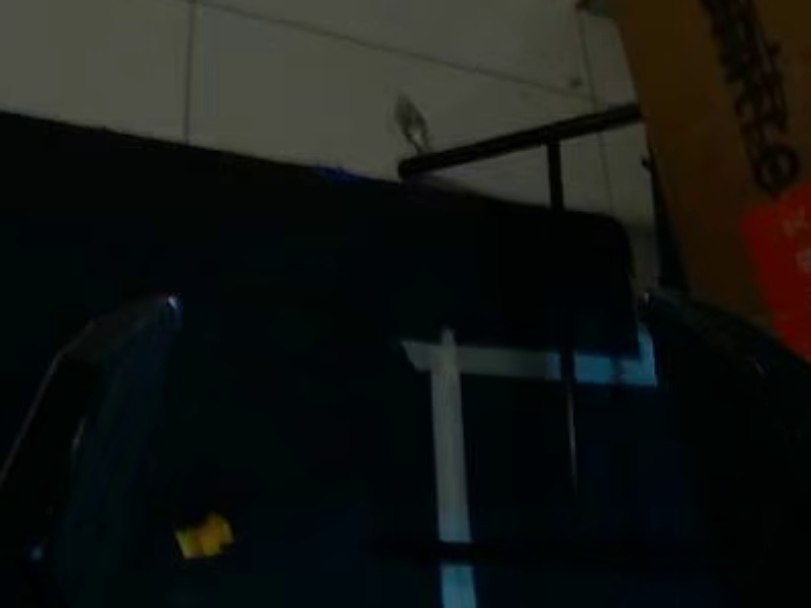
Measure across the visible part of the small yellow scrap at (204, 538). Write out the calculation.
Physical span ≈ 4.4 cm
Opposite edges: (182, 550), (229, 526)
Span in the image = √((229 - 182)² + (550 - 526)²) = 53 px
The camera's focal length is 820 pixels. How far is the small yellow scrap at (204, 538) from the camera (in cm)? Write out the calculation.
Distance = focal length × physical span / span in the image = 820 × 4.4 / 53 = 68.1 cm
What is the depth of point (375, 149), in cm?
95.0
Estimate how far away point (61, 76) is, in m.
0.827
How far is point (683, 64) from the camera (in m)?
0.511
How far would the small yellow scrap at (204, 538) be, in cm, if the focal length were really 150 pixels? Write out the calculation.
Distance = focal length × physical span / span in the image = 150 × 4.4 / 53 = 12.5 cm
